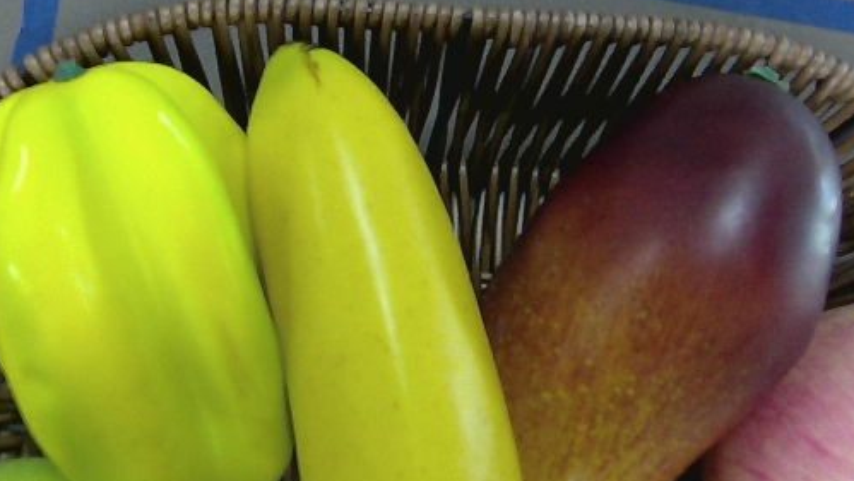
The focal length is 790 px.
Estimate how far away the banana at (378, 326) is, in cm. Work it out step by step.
True size ≈ 3.6 cm
Endpoints: (280, 342), (478, 310)
Size in the image = sqrt((478 - 280)^2 + (342 - 310)^2) = 201 px
Depth = focal length * true size / size in the image = 790 * 3.6 / 201 = 14.1 cm
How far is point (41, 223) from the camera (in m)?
0.142
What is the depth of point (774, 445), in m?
0.175
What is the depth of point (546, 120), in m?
0.210
